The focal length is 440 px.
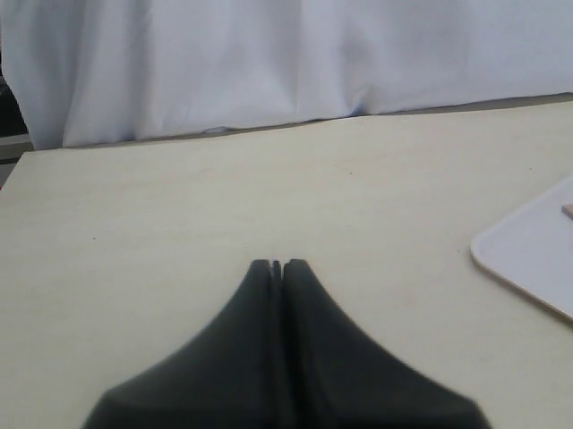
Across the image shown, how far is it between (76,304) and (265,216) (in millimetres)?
202

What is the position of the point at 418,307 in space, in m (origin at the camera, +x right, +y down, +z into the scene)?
(0.110, 0.093, 0.365)

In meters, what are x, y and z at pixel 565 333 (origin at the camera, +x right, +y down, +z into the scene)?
(0.213, 0.106, 0.338)

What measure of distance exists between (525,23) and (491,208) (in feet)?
1.20

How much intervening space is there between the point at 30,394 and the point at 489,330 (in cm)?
34.0

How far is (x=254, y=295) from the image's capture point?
9.3 cm

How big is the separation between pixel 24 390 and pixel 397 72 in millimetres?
620

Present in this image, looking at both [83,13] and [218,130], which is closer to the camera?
[83,13]

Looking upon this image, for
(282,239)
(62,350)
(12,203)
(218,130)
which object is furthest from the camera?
(218,130)

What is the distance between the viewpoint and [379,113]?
0.73m

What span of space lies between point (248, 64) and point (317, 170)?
0.20 meters

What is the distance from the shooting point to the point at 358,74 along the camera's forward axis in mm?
697

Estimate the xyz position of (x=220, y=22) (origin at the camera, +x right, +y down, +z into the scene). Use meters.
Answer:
(-0.088, -0.237, 0.611)

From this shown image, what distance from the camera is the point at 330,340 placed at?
7.6cm

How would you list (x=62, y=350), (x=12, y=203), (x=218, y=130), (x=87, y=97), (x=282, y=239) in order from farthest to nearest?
(x=218, y=130), (x=87, y=97), (x=12, y=203), (x=282, y=239), (x=62, y=350)

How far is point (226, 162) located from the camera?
60.6cm

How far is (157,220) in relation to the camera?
491mm

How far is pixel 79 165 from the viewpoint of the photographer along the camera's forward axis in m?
0.61

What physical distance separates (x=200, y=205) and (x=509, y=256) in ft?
1.07

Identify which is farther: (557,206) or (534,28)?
(534,28)

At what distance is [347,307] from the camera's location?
36.8 centimetres

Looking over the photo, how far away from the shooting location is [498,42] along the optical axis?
0.68 meters

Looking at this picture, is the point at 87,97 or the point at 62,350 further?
the point at 87,97
